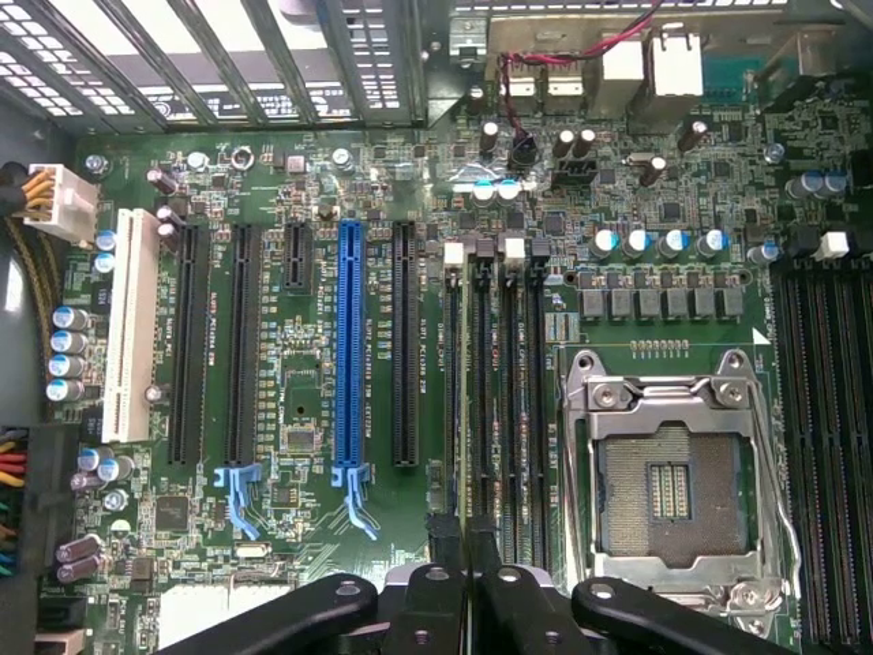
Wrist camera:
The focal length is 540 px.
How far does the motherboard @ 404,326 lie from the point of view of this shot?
about 20.2 cm
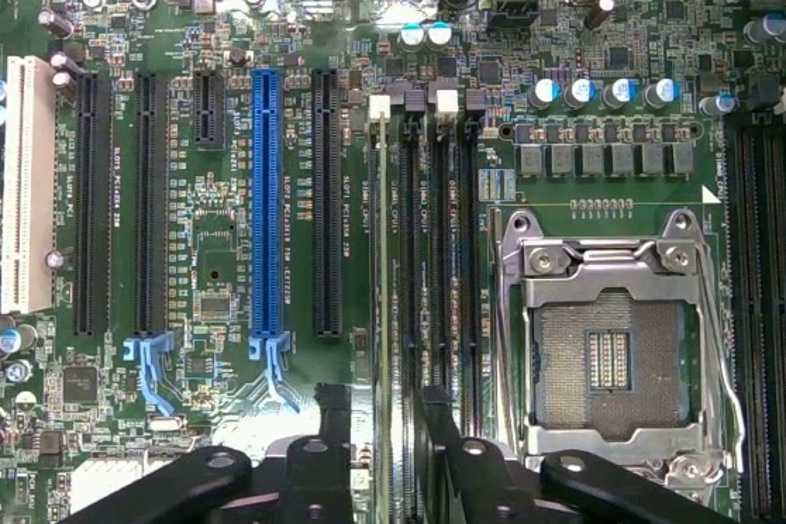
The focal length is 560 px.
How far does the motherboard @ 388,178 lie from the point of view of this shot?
about 19.3 cm
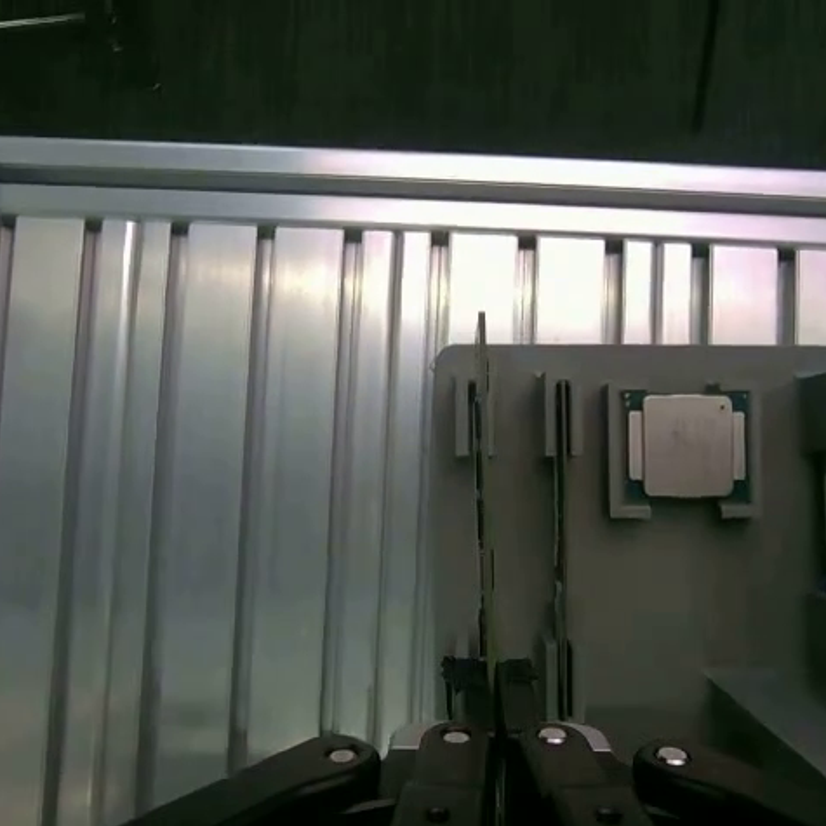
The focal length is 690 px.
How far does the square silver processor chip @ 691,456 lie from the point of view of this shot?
about 28.5 cm
